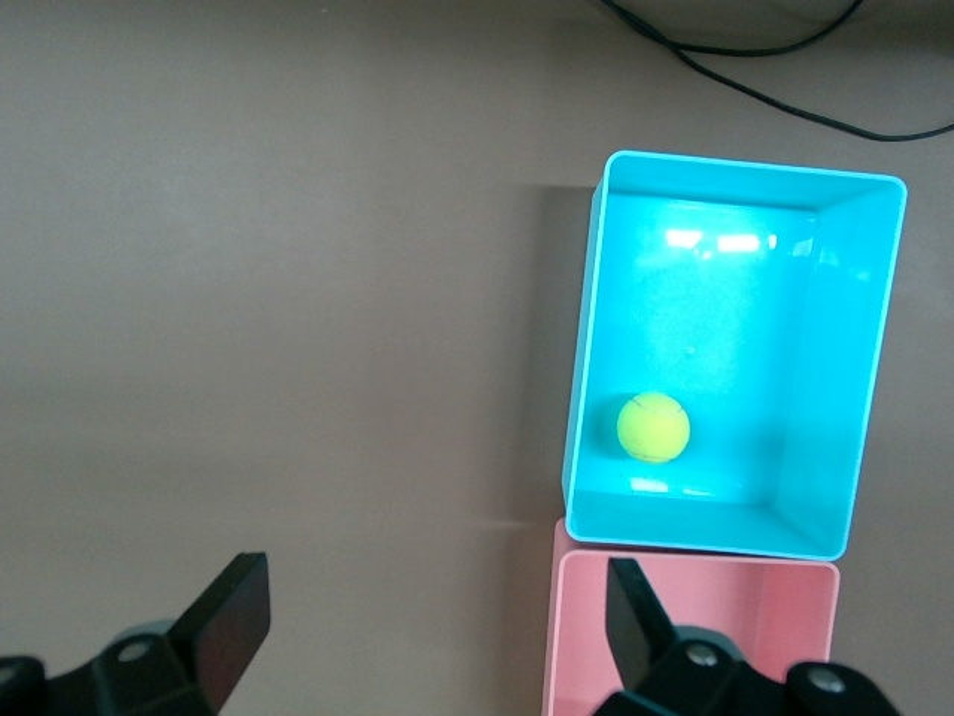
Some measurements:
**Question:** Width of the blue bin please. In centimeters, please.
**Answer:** 24.4 cm.

